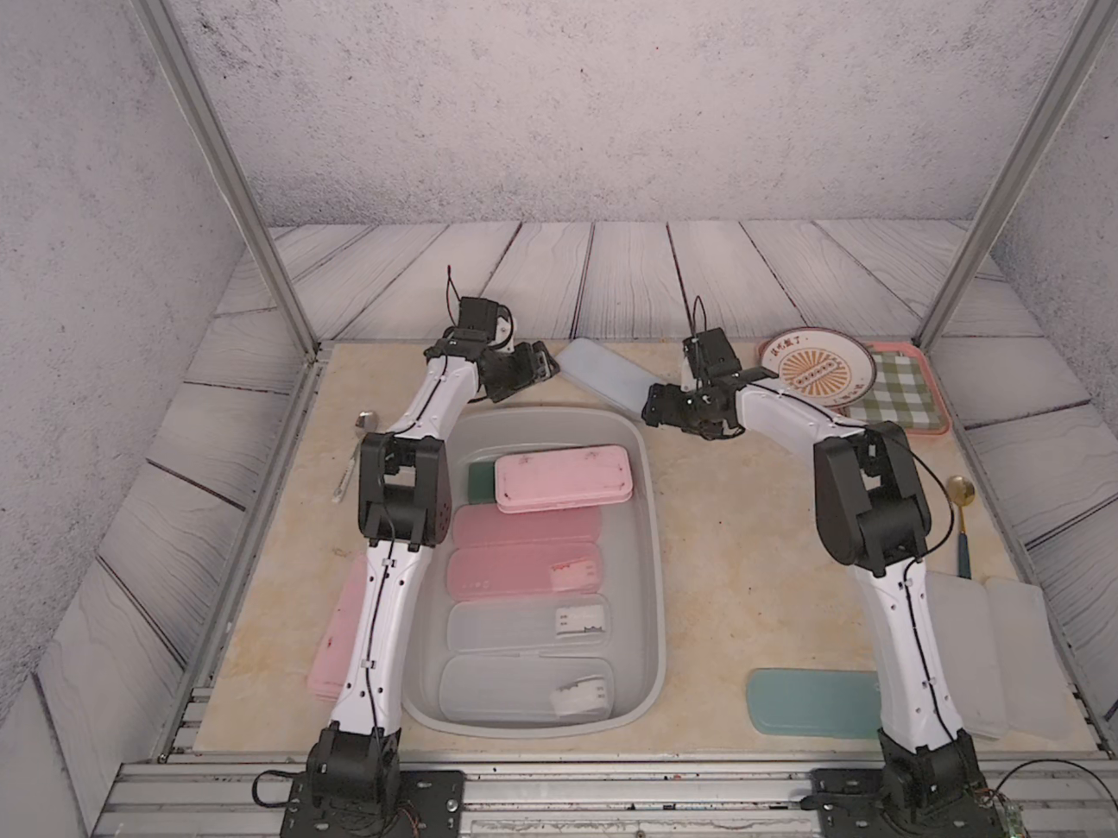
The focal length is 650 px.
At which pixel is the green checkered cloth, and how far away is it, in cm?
(903, 390), 114.3 cm
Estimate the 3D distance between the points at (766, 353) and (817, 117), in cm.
41.3
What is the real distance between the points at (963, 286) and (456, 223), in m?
0.881
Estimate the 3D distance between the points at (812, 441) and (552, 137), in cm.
59.3
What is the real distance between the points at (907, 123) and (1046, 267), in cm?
29.3
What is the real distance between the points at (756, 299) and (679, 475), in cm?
37.9
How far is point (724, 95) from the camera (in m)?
0.921
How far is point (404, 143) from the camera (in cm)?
97.4
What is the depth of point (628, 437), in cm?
98.7
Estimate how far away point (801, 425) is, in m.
0.704
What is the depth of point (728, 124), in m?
0.955
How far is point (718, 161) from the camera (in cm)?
99.9
